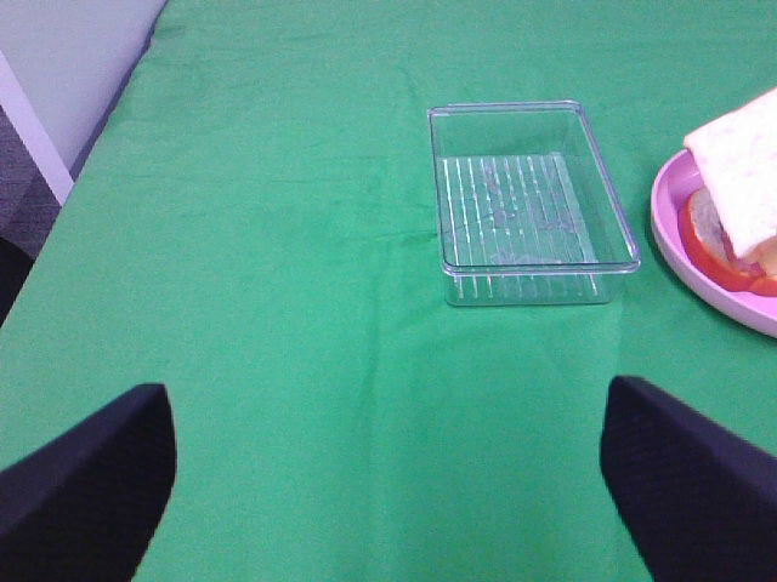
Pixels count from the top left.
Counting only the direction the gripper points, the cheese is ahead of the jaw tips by 327 mm.
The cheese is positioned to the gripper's right.
